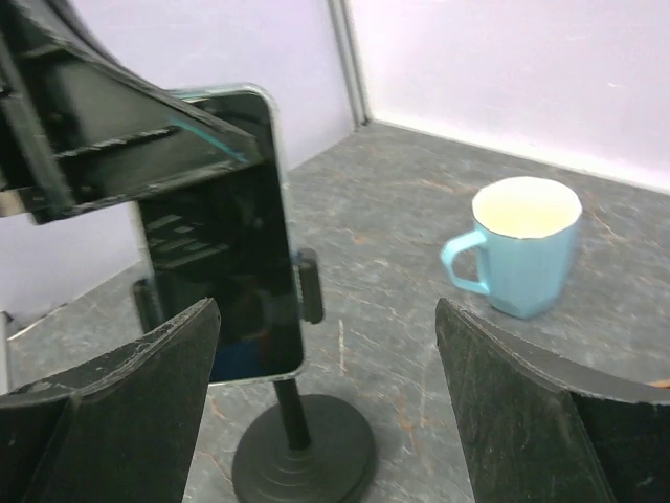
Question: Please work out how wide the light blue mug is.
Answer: 9.5 cm

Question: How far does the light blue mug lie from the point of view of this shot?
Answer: 31.1 cm

